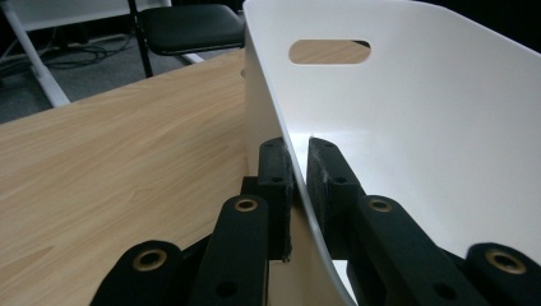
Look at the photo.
In camera coordinates, the surface at (480, 125) has a depth of 23.1 cm.
The segment joining the thin white wall located at (356, 120) and the surface at (158, 226) has a length of 23.2 cm.
The distance separating the surface at (144, 151) and the surface at (489, 102) is roughly 32.4 cm.
The camera sees the thin white wall located at (356, 120) at a depth of 31.7 cm.
In this image, the depth of the surface at (410, 194) is roughly 26.6 cm.
From the camera's viewpoint, the closer of the surface at (31, 80) and the surface at (462, 167) is the surface at (462, 167).
The camera sees the surface at (144, 151) at a depth of 29.6 cm.
